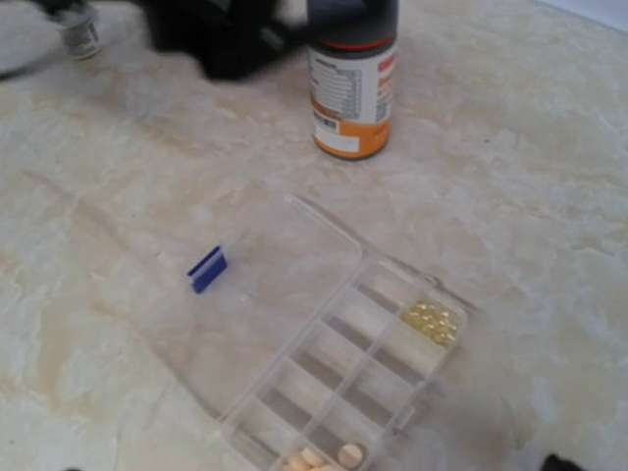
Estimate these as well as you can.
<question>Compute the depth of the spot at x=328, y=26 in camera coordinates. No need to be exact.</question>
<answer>Close to 20 cm.</answer>
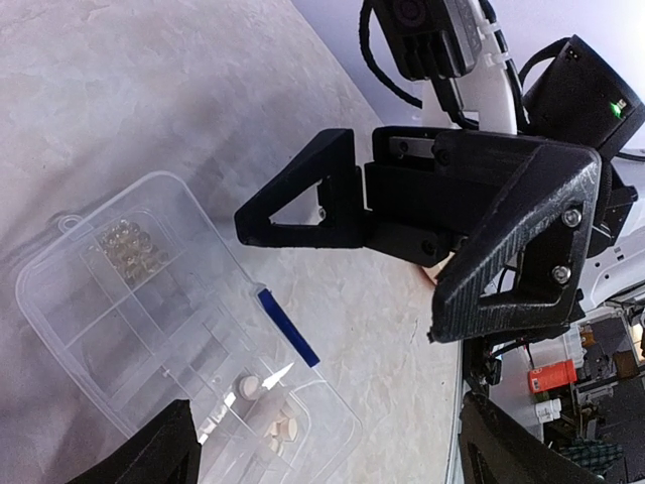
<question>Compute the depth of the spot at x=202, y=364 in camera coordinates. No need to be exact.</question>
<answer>Close to 14 cm.</answer>
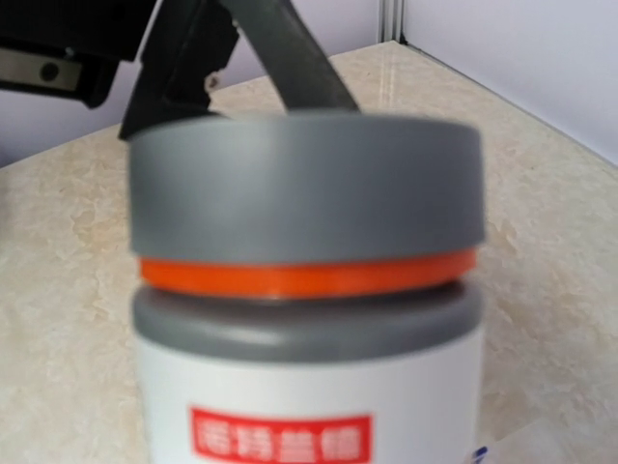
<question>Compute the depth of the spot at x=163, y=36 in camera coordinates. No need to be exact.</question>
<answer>Close to 13 cm.</answer>
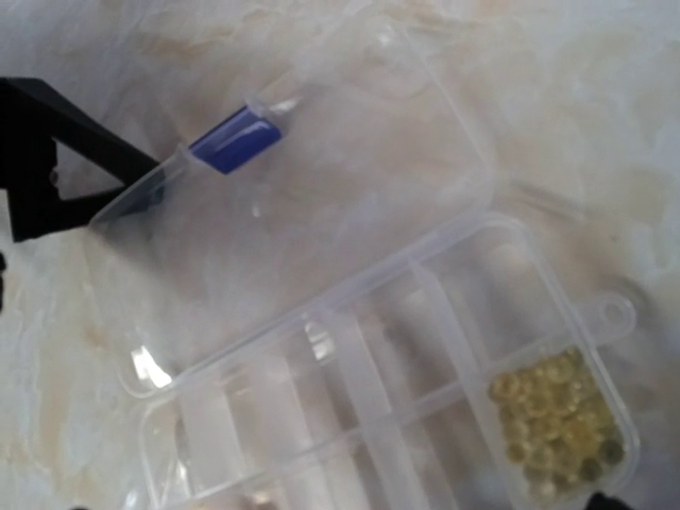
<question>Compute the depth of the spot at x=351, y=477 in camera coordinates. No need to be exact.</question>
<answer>Close to 14 cm.</answer>
